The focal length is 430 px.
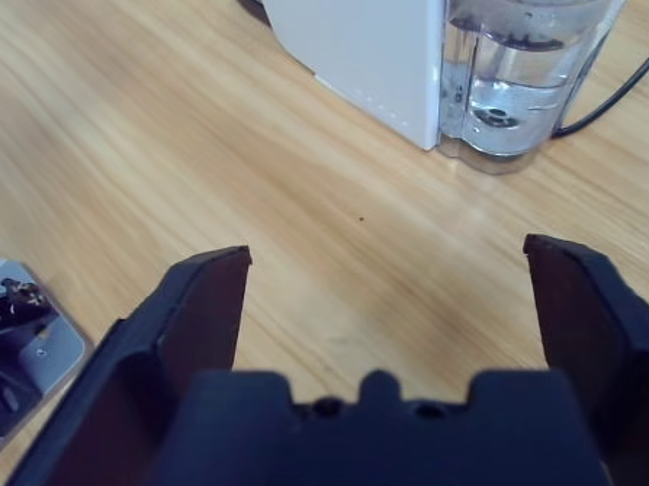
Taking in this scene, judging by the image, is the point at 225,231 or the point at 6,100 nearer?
the point at 225,231

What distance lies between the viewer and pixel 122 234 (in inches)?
14.06

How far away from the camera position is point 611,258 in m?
0.271

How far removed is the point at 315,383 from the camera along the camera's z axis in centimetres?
28.1

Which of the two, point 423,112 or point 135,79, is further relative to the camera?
point 135,79

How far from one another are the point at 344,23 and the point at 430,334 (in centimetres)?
21.0

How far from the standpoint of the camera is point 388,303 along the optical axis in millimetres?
292

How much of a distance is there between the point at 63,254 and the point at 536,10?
0.360m

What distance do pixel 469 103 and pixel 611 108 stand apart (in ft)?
0.454

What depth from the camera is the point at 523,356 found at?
0.852 feet

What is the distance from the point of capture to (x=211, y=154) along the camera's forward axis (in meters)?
0.371

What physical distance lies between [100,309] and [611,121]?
407mm

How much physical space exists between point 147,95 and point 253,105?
0.327 ft

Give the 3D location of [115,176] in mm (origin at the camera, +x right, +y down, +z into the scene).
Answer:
(-170, -54, 381)

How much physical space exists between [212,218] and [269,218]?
45 mm

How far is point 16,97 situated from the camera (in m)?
0.441

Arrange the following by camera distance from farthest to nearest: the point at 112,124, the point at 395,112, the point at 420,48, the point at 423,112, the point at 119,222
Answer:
the point at 112,124, the point at 119,222, the point at 395,112, the point at 423,112, the point at 420,48

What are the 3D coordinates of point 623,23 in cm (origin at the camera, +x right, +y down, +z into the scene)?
(24.8, -18.3, 34.0)

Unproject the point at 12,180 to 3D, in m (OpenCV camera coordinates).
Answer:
(-0.263, -0.052, 0.402)

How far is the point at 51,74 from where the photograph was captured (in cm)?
44.4

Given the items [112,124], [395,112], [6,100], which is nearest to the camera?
[395,112]

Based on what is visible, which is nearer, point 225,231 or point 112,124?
point 225,231

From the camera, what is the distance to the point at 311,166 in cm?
34.7
